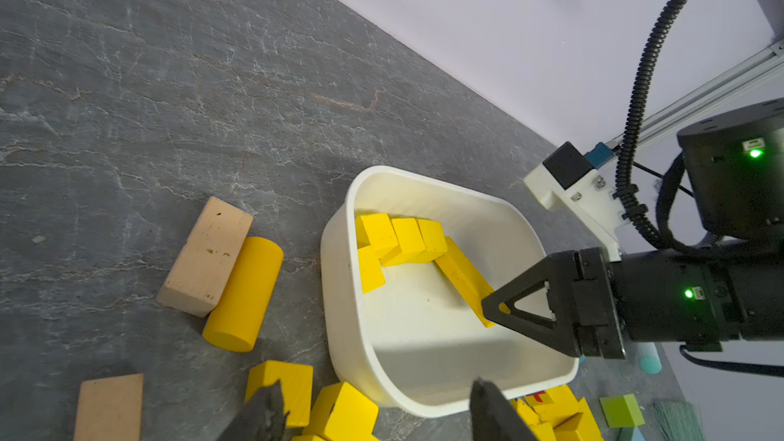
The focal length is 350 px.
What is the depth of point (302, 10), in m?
0.425
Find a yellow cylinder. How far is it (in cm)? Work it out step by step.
Location: (234, 322)
Edges: (225, 286), (268, 302)
Apparent span = √((268 - 225)² + (302 - 286)²) = 46 px
Actual span ≈ 2.6 cm
Distance = focal length · actual span / apparent span = 350 · 2.6 / 46 = 19.8 cm
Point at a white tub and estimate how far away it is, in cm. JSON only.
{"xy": [411, 346], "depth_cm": 29.7}
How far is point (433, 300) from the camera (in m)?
0.334
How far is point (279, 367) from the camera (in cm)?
19.9
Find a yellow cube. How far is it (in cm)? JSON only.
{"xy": [293, 374], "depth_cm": 20.2}
